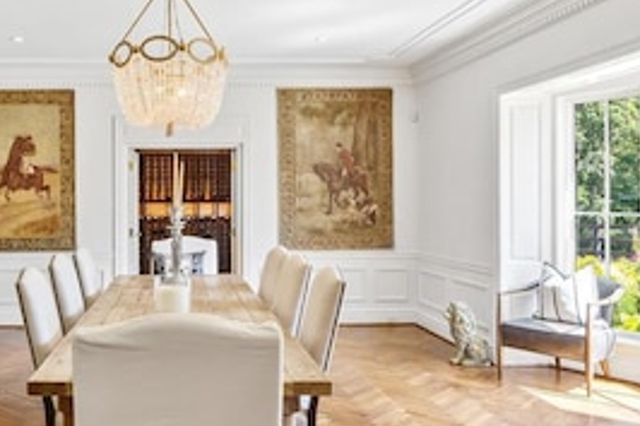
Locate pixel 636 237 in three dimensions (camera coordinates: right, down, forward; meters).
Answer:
(2.17, 0.17, 5.43)

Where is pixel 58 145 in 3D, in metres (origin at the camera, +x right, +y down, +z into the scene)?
(-2.68, -0.69, 6.54)

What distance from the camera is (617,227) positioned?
18.3ft

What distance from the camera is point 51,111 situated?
649 cm

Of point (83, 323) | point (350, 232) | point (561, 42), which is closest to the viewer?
point (83, 323)

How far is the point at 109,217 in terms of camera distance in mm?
6687

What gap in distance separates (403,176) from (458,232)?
1.09 m

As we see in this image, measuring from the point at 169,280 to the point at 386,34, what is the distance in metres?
3.18

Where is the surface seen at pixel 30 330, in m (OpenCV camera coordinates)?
(-1.22, 0.50, 2.66)

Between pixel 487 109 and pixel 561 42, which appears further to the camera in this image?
pixel 487 109

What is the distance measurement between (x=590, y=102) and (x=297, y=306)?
3434 mm

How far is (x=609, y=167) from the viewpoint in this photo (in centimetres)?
562

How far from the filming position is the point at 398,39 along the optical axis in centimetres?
619

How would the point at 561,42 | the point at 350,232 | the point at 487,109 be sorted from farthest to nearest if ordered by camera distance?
1. the point at 350,232
2. the point at 487,109
3. the point at 561,42

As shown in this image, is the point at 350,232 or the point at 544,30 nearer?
the point at 544,30

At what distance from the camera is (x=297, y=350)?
2.77 meters

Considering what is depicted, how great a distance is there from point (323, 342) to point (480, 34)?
156 inches

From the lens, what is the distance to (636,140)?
213 inches

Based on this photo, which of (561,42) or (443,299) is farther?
(443,299)

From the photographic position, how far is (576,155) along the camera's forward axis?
592 centimetres

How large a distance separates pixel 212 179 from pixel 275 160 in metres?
2.92

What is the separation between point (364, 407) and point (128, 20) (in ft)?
10.7

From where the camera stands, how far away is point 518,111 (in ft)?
19.5
